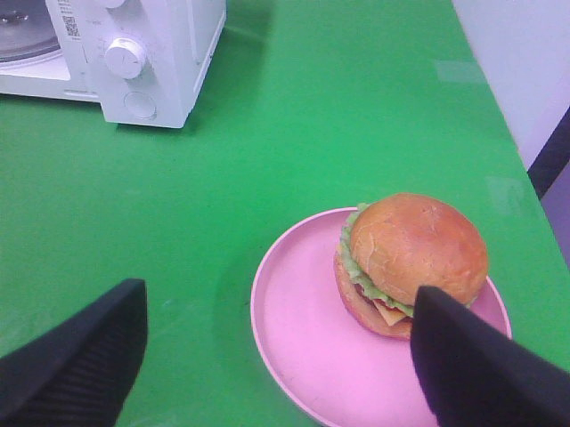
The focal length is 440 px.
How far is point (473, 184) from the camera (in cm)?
50.0
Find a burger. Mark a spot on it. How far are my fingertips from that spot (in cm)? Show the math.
Where the fingertips would meet: at (286, 313), depth ≈ 12.0 cm
Burger: at (412, 261), depth ≈ 31.1 cm
Forward = object depth − fingertip depth = 31.1 − 12.0 = 19.1 cm
Right of the fingertips ≈ 8.8 cm
Down from the fingertips ≈ 1.3 cm
Distance = √(forward² + right² + down²) = √(19.1² + 8.8² + 1.3²) = 21.1 cm
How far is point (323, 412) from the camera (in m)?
0.330
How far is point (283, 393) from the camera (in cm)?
34.3
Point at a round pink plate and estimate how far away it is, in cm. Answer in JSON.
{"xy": [303, 338], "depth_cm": 36.8}
